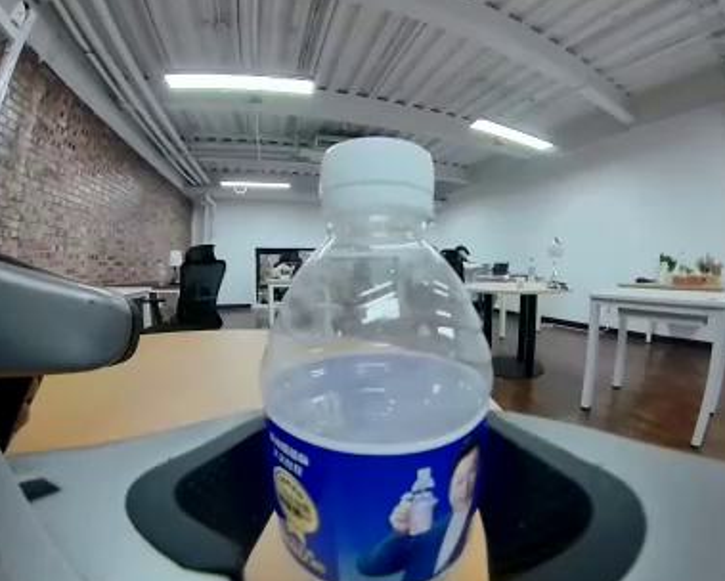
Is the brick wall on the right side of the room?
No, the brick wall is on the left side of the room.

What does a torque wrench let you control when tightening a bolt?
How much turning force is applied

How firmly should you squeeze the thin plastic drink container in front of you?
Gently, so it doesn't crumple

i need the depth for the bottle at (370, 392)
0.07 m.

Report the depth value at pixel (588, 203).
2.82 m.

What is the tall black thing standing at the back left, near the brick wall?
It is a black office chair.

